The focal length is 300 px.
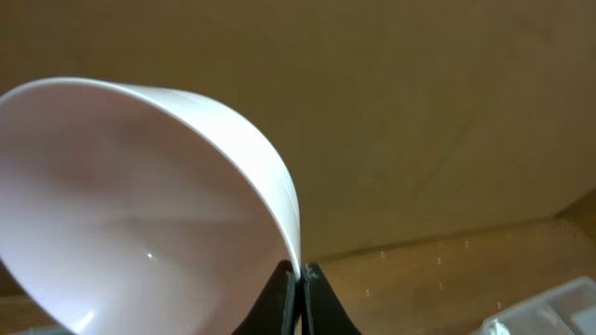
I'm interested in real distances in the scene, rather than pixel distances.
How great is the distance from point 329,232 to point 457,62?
0.954 ft

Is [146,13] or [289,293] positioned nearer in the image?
[289,293]

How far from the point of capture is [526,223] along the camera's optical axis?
2.674ft

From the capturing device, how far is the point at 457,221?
0.62 m

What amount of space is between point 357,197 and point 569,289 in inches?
18.18

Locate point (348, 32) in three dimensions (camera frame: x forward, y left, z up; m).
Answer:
(0.222, -0.037, 0.100)

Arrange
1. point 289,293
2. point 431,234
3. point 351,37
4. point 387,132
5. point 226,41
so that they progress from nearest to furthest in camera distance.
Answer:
point 289,293 < point 226,41 < point 351,37 < point 387,132 < point 431,234

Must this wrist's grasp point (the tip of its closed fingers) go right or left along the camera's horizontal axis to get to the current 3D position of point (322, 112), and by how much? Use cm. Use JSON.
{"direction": "right", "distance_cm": 2.3}

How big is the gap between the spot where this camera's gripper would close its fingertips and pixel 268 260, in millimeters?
33

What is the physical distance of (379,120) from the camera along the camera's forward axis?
30.6 centimetres

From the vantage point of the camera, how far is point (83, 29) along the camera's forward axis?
172 millimetres

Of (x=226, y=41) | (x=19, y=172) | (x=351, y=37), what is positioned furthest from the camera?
(x=351, y=37)

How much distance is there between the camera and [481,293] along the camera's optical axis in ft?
1.97

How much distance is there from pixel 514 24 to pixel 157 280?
33.7cm

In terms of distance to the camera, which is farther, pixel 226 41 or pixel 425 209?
pixel 425 209

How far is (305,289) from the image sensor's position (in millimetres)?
73

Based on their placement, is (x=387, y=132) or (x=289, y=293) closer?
(x=289, y=293)

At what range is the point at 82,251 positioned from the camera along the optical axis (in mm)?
125

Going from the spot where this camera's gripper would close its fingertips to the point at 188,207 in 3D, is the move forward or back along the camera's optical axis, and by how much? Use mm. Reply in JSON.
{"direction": "forward", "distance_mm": 40}

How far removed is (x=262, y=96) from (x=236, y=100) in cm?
2.1

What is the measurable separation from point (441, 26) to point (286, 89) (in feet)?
0.45

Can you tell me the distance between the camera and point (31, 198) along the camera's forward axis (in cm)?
11.1

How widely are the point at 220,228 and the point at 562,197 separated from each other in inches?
35.91

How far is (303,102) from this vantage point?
0.26 metres

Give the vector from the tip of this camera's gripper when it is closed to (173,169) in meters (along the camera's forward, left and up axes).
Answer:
(0.032, 0.052, 0.033)

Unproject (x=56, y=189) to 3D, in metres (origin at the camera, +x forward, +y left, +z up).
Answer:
(0.116, 0.094, -0.008)

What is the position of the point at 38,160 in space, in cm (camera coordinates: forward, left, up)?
(10.8, 9.4, 0.3)
